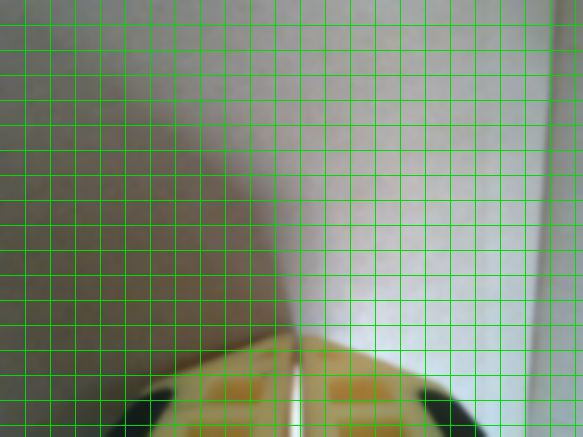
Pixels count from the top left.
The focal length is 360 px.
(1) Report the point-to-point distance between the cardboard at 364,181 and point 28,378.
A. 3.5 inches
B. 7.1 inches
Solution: A. 3.5 inches
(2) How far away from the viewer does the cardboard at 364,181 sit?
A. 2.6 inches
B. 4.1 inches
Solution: B. 4.1 inches
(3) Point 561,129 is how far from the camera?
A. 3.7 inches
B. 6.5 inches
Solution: B. 6.5 inches
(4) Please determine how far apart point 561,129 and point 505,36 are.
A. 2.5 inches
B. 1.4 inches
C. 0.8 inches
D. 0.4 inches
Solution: A. 2.5 inches
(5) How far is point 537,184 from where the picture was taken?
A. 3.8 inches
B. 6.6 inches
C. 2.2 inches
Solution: B. 6.6 inches
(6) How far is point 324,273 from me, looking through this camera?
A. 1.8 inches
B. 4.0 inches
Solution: B. 4.0 inches
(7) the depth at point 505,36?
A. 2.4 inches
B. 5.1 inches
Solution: B. 5.1 inches
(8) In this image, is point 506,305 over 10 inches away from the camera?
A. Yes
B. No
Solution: B. No
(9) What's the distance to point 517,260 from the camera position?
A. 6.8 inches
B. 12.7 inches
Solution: A. 6.8 inches
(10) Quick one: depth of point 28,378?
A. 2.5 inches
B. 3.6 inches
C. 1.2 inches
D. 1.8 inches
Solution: A. 2.5 inches
